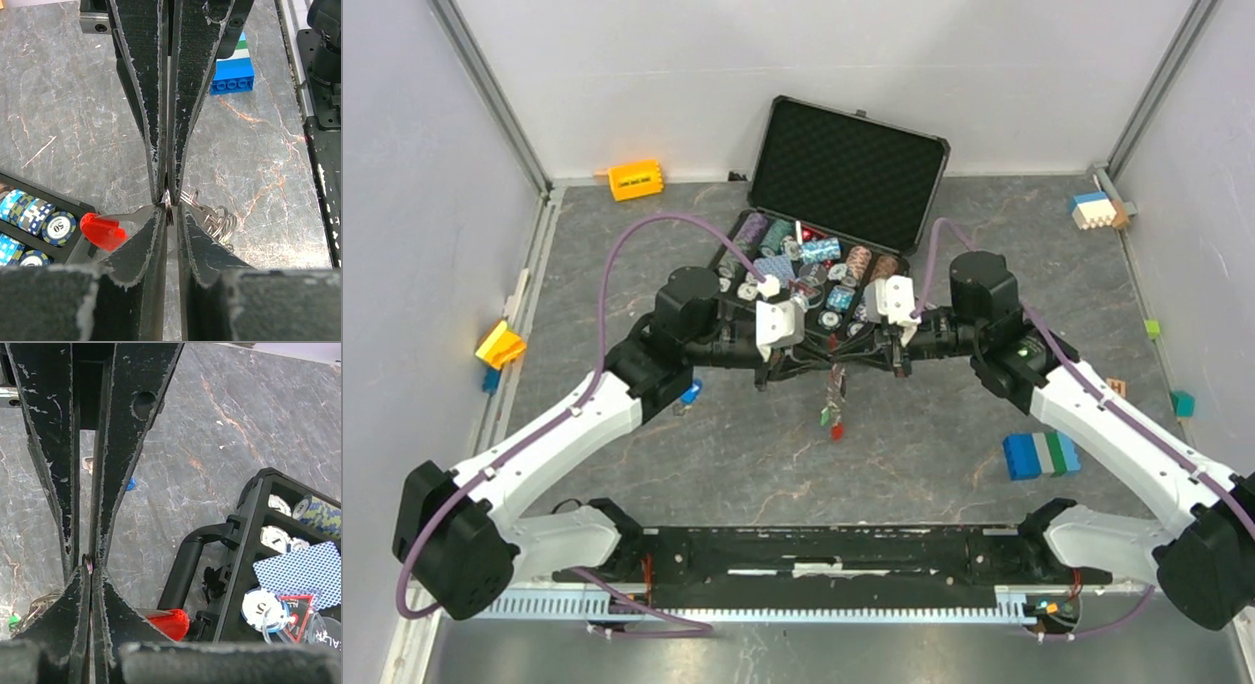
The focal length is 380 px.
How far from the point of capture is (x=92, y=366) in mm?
121

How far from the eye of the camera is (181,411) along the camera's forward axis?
58.2 cm

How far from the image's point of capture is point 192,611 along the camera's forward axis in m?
0.422

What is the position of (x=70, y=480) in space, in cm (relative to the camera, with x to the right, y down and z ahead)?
(-3.5, -1.2, 13.2)

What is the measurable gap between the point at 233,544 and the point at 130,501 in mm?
132

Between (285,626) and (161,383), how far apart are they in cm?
31.9

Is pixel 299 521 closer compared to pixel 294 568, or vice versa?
pixel 294 568

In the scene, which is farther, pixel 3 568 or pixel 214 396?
pixel 214 396

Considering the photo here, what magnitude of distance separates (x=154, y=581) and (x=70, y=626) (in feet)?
1.142

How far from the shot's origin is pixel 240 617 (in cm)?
38.4

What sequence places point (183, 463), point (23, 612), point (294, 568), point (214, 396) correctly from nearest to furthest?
point (23, 612) < point (294, 568) < point (183, 463) < point (214, 396)

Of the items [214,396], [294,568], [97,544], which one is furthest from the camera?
[214,396]

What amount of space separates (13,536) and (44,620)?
340mm

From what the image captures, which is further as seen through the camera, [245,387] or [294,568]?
[245,387]

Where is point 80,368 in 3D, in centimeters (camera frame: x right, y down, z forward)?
(-2.9, -4.6, 12.0)

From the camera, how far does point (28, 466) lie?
44.5 centimetres

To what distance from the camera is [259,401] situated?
649 millimetres

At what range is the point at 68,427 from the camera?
12.2cm

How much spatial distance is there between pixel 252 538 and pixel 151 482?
14.6 centimetres

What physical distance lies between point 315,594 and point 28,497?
32.4cm

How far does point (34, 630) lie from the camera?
0.079 metres

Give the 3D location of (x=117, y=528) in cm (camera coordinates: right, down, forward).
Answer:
(-6.3, 1.8, 44.5)

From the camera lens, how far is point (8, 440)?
1.493ft
